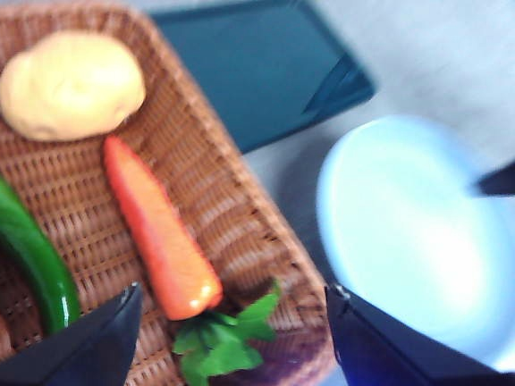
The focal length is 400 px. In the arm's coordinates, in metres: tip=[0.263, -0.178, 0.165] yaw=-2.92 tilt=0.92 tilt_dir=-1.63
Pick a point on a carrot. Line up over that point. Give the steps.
Carrot: at (162, 236)
Going straight down, the gripper lands at: (155, 367)
Gap right in the image ~ -0.009 m
Gap up in the image ~ 0.070 m
Image right, in the arm's axes = (cos(yaw), sin(yaw)) = (cos(-2.92), sin(-2.92)) = (-0.976, -0.220)
Image up, in the arm's axes = (-sin(yaw), cos(yaw)) = (0.220, -0.976)
Move = gap right * image right + gap up * image up = -0.009 * (-0.976, -0.220) + 0.070 * (0.220, -0.976) = (0.024, -0.066) m
Target = tip + move = (0.263, -0.178) + (0.024, -0.066) = (0.287, -0.244) m
Distance to move = sqrt(0.024**2 + (-0.066)**2) = 0.070 m
Lined up to begin with (within 0.02 m)? 0.070 >= 0.02, so no
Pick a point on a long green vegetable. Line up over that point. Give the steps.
Long green vegetable: at (10, 232)
Going straight down, the gripper lands at: (155, 367)
Gap right in the image ~ -0.091 m
Gap up in the image ~ 0.060 m
Image right, in the arm's axes = (cos(yaw), sin(yaw)) = (cos(-2.92), sin(-2.92)) = (-0.976, -0.220)
Image up, in the arm's axes = (-sin(yaw), cos(yaw)) = (0.220, -0.976)
Move = gap right * image right + gap up * image up = -0.091 * (-0.976, -0.220) + 0.060 * (0.220, -0.976) = (0.102, -0.039) m
Target = tip + move = (0.263, -0.178) + (0.102, -0.039) = (0.365, -0.217) m
Distance to move = sqrt(0.102**2 + (-0.039)**2) = 0.109 m
Lined up to begin with (within 0.02 m)? 0.109 >= 0.02, so no
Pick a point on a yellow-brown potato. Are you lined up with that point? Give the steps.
Yellow-brown potato: at (71, 85)
Going straight down, the gripper lands at: (155, 367)
Gap right in the image ~ -0.075 m
Gap up in the image ~ 0.147 m
Image right, in the arm's axes = (cos(yaw), sin(yaw)) = (cos(-2.92), sin(-2.92)) = (-0.976, -0.220)
Image up, in the arm's axes = (-sin(yaw), cos(yaw)) = (0.220, -0.976)
Move = gap right * image right + gap up * image up = -0.075 * (-0.976, -0.220) + 0.147 * (0.220, -0.976) = (0.106, -0.127) m
Target = tip + move = (0.263, -0.178) + (0.106, -0.127) = (0.369, -0.305) m
Distance to move = sqrt(0.106**2 + (-0.127)**2) = 0.165 m
Lined up (within 0.02 m)? 0.165 >= 0.02, so no
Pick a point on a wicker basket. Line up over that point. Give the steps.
Wicker basket: at (238, 215)
Going straight down, the gripper lands at: (155, 367)
Gap right in the image ~ 0.040 m
Gap up in the image ~ 0.091 m
Image right, in the arm's axes = (cos(yaw), sin(yaw)) = (cos(-2.92), sin(-2.92)) = (-0.976, -0.220)
Image up, in the arm's axes = (-sin(yaw), cos(yaw)) = (0.220, -0.976)
Move = gap right * image right + gap up * image up = 0.040 * (-0.976, -0.220) + 0.091 * (0.220, -0.976) = (-0.019, -0.098) m
Target = tip + move = (0.263, -0.178) + (-0.019, -0.098) = (0.244, -0.276) m
Distance to move = sqrt((-0.019)**2 + (-0.098)**2) = 0.100 m
Lined up to begin with (within 0.02 m)? 0.100 >= 0.02, so no
